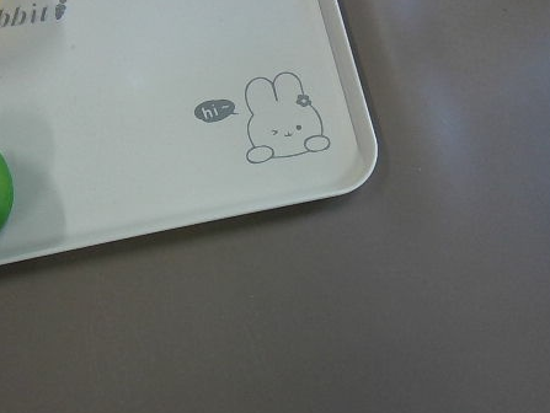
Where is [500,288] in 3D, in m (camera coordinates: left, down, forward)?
(-0.154, 0.056, 0.392)

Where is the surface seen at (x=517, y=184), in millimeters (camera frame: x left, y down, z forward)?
(-174, -15, 411)

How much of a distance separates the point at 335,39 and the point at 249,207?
14.1cm

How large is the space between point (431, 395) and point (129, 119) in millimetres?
271

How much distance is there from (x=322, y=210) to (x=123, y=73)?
0.168m

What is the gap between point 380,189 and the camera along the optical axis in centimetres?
39.9

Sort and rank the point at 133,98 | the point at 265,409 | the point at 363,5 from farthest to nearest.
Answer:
the point at 363,5 > the point at 133,98 > the point at 265,409

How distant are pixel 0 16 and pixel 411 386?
0.376 meters

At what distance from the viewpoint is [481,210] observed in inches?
15.88

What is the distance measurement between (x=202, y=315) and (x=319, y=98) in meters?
0.172

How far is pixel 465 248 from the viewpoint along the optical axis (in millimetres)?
396

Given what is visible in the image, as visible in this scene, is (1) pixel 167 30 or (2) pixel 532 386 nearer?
(2) pixel 532 386

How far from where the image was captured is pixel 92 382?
0.350m

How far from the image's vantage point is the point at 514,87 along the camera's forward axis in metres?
0.429

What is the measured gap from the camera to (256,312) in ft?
1.216

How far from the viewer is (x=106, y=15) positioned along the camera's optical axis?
16.04 inches

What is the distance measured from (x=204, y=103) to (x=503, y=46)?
0.232 metres

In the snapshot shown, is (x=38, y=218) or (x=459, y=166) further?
(x=459, y=166)

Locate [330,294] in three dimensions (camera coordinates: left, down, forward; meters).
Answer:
(-0.037, 0.058, 0.379)

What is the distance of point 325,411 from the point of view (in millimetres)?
361

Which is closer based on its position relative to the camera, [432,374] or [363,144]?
[432,374]

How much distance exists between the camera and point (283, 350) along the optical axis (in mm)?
367

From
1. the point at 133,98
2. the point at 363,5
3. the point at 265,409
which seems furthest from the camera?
the point at 363,5
